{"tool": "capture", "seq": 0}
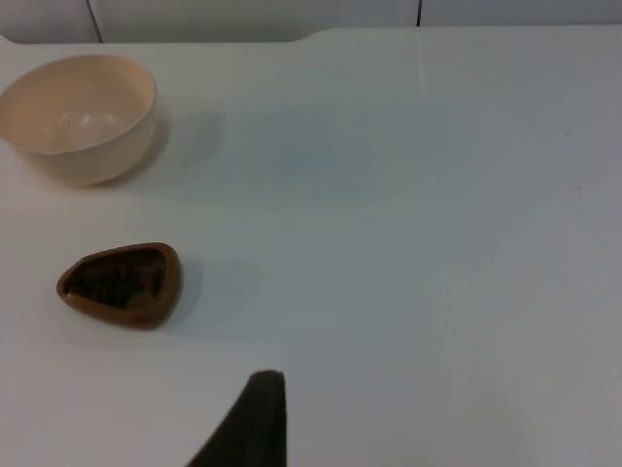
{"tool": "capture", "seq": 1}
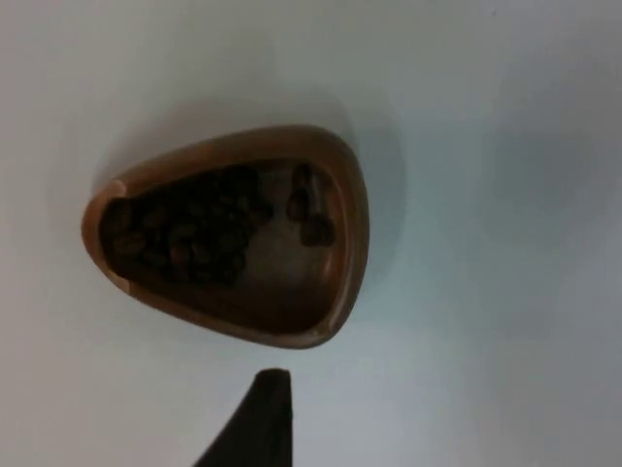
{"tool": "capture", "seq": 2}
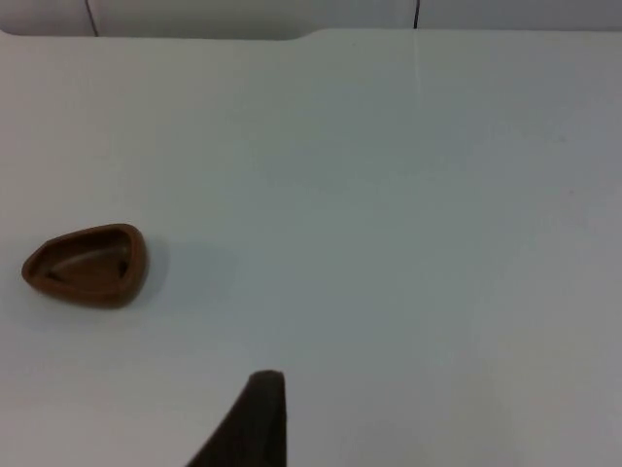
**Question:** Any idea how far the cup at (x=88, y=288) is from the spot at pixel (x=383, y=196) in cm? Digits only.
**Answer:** 26.5

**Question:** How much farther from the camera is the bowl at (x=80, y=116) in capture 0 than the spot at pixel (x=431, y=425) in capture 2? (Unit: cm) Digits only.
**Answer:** 20.3

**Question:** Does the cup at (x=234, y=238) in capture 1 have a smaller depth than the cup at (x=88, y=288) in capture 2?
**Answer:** Yes

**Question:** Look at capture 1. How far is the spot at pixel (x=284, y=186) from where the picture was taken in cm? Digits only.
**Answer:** 20.9

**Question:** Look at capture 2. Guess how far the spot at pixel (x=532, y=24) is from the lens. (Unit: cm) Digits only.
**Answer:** 72.3

